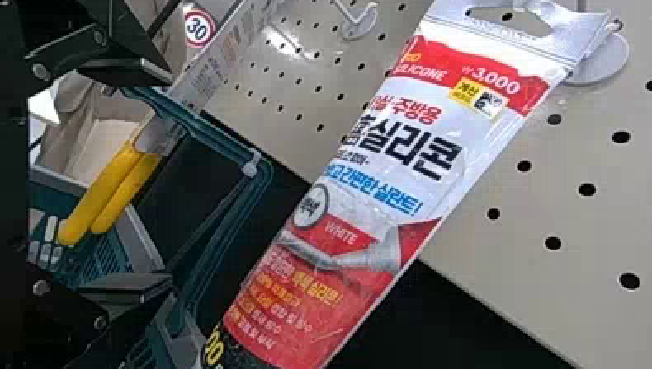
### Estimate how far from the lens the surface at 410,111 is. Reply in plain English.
The range from the camera to the surface at 410,111 is 11.1cm.

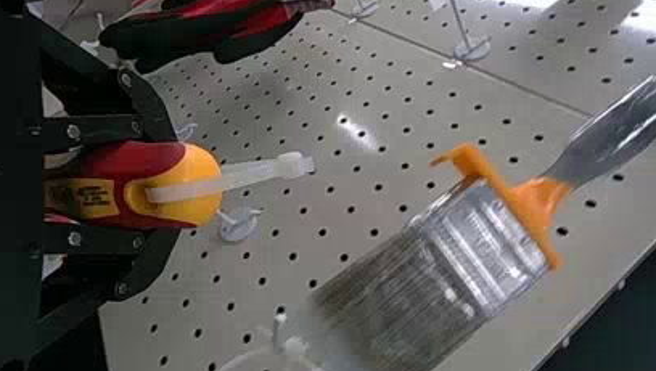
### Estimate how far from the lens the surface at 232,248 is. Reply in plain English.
The range from the camera to the surface at 232,248 is 29.1cm.

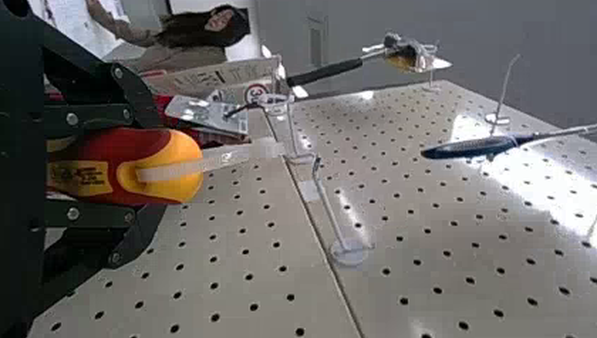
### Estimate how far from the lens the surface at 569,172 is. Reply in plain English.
The range from the camera to the surface at 569,172 is 34.5cm.

